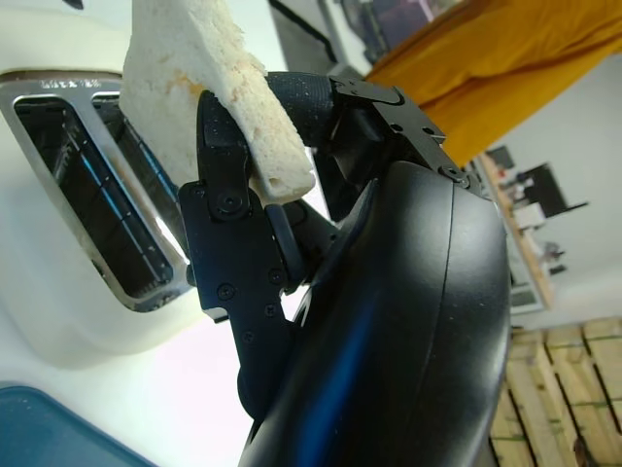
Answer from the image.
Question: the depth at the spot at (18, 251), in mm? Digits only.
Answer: 137

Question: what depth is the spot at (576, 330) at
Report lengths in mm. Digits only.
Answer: 2451

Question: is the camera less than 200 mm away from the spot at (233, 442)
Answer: no

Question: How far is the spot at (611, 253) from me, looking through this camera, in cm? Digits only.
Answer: 259

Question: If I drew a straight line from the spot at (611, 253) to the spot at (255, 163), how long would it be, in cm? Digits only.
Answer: 381

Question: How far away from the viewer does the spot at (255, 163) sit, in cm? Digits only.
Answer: 9

